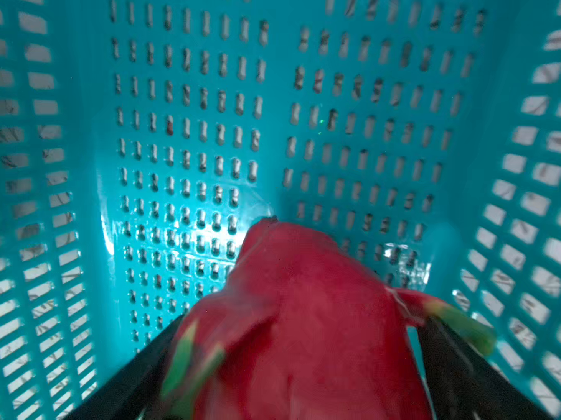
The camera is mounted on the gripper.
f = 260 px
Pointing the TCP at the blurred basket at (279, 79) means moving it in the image up.
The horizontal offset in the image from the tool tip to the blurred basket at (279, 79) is 0.013 meters to the left.
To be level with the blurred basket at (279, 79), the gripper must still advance 0.068 meters.
